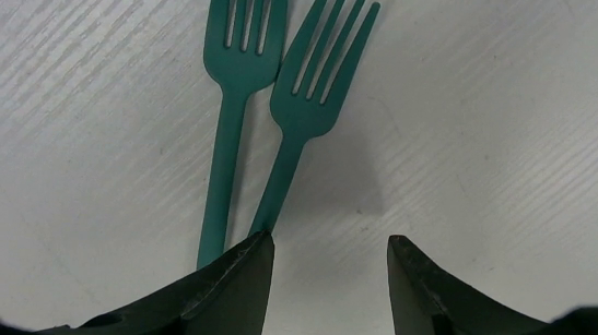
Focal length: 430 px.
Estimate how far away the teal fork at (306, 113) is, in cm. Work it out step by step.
Actual size ≈ 2.2 cm
Endpoints: (270, 100), (334, 124)
Size in pixels = √((334 − 270)² + (124 − 100)²) = 68 px
Distance from the camera = focal length × actual size ÷ size in pixels = 430 × 2.2 ÷ 68 = 13.9 cm
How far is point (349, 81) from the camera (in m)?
0.137
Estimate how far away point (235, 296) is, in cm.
10.4
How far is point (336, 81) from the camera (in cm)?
13.6
